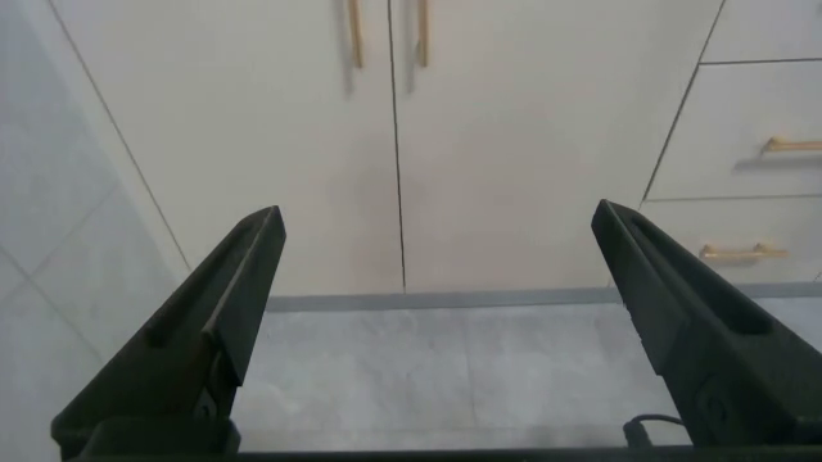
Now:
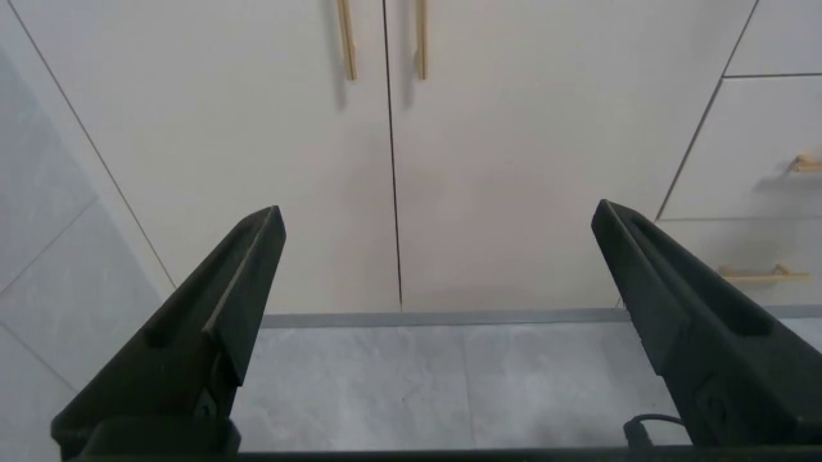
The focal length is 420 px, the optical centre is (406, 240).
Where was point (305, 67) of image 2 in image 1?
[316, 56]
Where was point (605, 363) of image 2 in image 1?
[599, 341]
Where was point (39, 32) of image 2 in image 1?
[74, 26]
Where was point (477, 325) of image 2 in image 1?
[476, 307]
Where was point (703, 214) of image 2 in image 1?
[687, 195]
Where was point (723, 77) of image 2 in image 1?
[699, 64]
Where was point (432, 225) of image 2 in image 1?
[433, 206]
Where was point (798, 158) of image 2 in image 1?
[771, 139]
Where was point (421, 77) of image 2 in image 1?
[423, 65]
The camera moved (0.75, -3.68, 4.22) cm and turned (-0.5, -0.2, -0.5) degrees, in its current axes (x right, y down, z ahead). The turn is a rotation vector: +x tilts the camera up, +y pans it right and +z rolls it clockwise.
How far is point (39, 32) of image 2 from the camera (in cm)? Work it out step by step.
Same point in image 1: (74, 26)
Lens distortion: small
Without the rotation = (74, 26) rotated by (0.5, 0.2, 0.5) degrees = (77, 19)
Parallax in x = 77 - 39 = 38 px
Pixels from centre = 77 - 406 = -329 px
Depth = (focal length × move right - pixels from centre × move ahead) / parallax = (420 × 0.75 - (-329) × 4.22) / 38 = (315 - (-1388.38)) / 38 = 1703.38 / 38 = 44.8 cm
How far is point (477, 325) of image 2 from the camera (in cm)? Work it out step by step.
Same point in image 1: (476, 307)
Lens distortion: small
Without the rotation = (476, 307) rotated by (0.5, 0.2, 0.5) degrees = (477, 304)
Parallax in y = 304 - 325 = -21 px
Pixels from centre = 304 - 240 = 64 px
Depth = (focal length × move down - pixels from centre × move ahead) / parallax = (420 × (-3.68) - 64 × 4.22) / (-21) = (-1545.6 - 270.08) / (-21) = -1815.68 / (-21) = 86.5 cm
